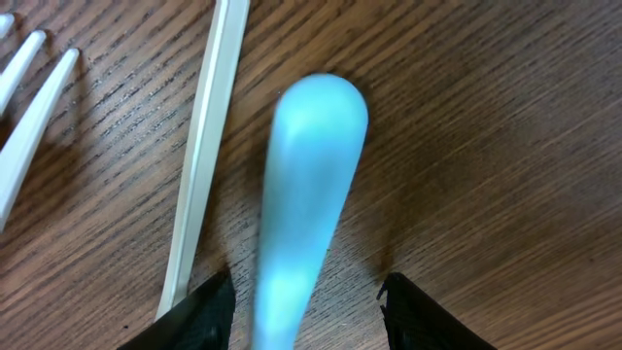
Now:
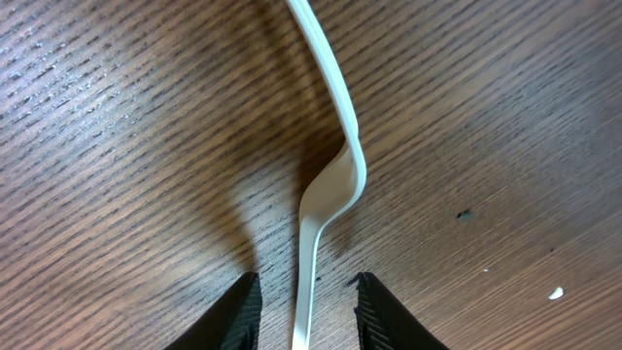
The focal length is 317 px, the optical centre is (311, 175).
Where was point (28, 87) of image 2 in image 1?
out of view
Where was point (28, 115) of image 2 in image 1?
out of view
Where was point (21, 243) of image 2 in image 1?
out of view
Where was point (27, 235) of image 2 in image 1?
out of view
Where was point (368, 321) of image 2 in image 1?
on the gripper
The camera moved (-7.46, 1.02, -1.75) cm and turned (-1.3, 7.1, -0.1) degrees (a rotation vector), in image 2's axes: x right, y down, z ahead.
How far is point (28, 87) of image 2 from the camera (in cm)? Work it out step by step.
In image 1: out of view, so can't triangulate
Depth ≈ 7.0 cm
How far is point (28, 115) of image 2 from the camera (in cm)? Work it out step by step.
In image 1: out of view, so can't triangulate
Depth ≈ 7.2 cm
